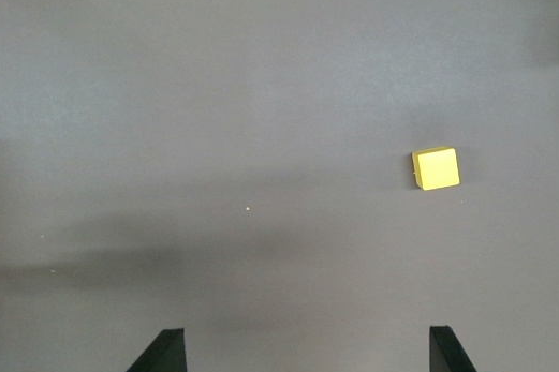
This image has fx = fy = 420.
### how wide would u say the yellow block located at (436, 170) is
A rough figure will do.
Approximately 56 millimetres

